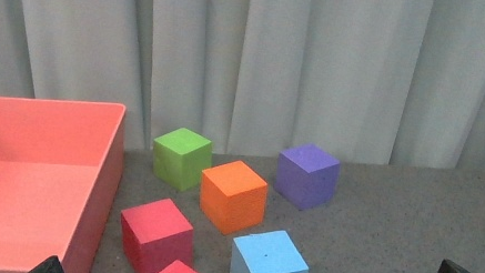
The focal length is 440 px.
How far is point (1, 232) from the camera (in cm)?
53.2
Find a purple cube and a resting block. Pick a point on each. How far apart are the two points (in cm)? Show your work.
Purple cube: at (307, 172), depth ≈ 57.2 cm
Resting block: at (157, 233), depth ≈ 45.4 cm
Offset in the image plane ≈ 19.4 cm
Depth offset = 57.2 - 45.4 = 11.8 cm
Straight-line distance = sqrt(offset in the image plane^2 + depth offset^2) = sqrt(19.4^2 + 11.8^2) = 22.7 cm
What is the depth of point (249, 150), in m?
0.722
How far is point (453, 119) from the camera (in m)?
0.677
